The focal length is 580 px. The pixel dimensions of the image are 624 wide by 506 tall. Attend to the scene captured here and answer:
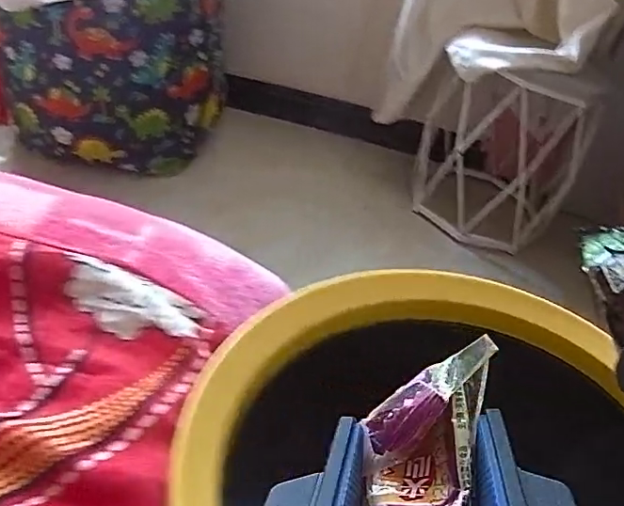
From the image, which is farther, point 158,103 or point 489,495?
point 158,103

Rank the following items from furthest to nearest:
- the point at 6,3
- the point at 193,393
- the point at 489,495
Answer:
the point at 6,3
the point at 193,393
the point at 489,495

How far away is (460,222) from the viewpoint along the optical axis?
4.492 feet

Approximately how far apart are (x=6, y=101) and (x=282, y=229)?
0.783 m

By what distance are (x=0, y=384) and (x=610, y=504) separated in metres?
0.347

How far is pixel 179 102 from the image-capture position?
1260 millimetres

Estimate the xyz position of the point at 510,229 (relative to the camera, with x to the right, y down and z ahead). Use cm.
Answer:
(51.0, -6.4, 144.1)

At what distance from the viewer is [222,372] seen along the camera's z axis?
25.4 centimetres

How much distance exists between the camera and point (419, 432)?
0.382 ft

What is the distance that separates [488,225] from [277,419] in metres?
1.261

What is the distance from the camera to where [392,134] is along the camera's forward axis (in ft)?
5.341

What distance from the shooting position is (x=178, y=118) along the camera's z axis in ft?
4.209

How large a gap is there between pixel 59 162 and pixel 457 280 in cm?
127.3

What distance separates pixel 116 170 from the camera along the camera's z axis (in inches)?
53.35

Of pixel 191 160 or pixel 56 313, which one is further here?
pixel 191 160

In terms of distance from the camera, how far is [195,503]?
0.662ft

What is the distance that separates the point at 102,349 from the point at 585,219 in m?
1.531

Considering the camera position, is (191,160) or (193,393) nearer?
(193,393)

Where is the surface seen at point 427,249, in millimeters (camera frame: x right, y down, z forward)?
(272, -9, 1352)

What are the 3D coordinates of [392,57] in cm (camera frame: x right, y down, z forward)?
(17.8, -46.9, 132.8)

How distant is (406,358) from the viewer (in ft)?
1.069

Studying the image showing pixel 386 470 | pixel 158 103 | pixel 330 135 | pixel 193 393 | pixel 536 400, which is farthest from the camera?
pixel 330 135

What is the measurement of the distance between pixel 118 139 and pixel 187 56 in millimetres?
249
